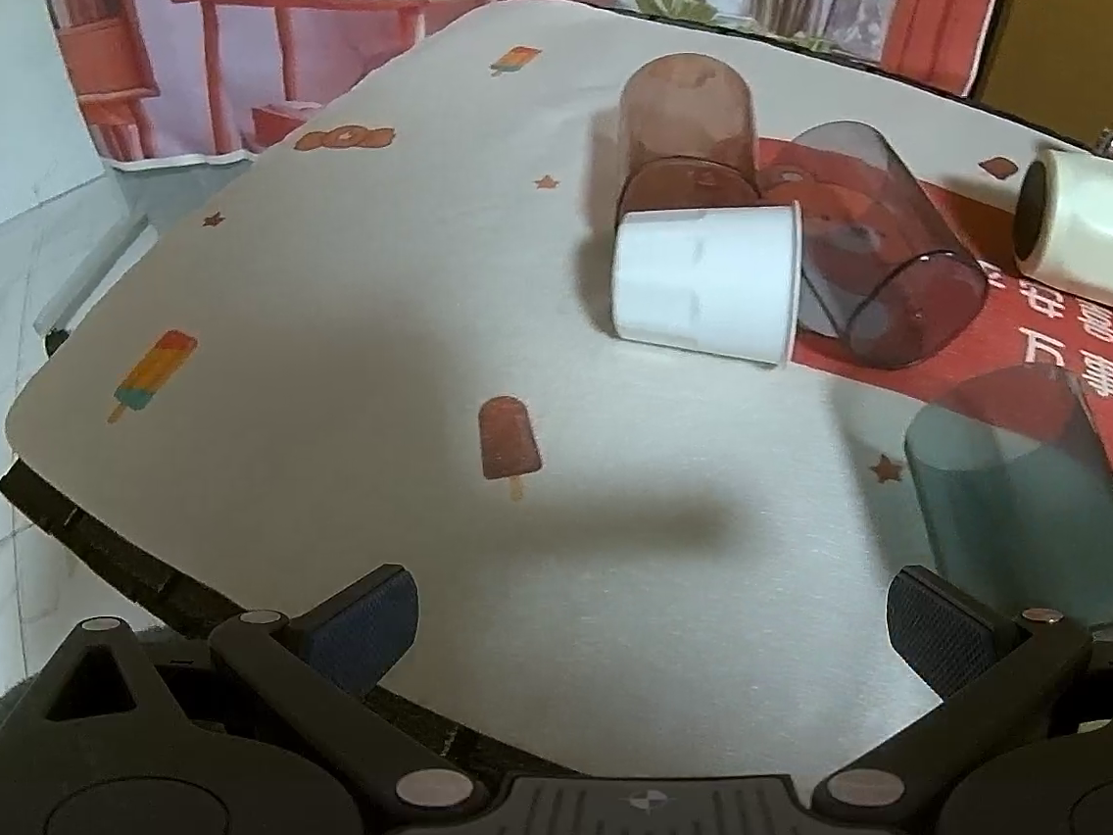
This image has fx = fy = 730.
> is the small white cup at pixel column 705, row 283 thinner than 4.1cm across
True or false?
False
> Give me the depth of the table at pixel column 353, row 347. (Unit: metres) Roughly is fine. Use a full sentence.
Along the camera's viewing axis, the table at pixel column 353, row 347 is 0.28m out.
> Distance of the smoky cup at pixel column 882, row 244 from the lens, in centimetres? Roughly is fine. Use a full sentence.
Along the camera's viewing axis, the smoky cup at pixel column 882, row 244 is 26cm out.
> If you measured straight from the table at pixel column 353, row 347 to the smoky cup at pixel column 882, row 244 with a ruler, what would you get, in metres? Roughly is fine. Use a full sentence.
The straight-line distance between the table at pixel column 353, row 347 and the smoky cup at pixel column 882, row 244 is 0.21m.
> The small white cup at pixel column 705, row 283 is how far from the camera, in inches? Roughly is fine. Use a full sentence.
The small white cup at pixel column 705, row 283 sits 10in from the camera.
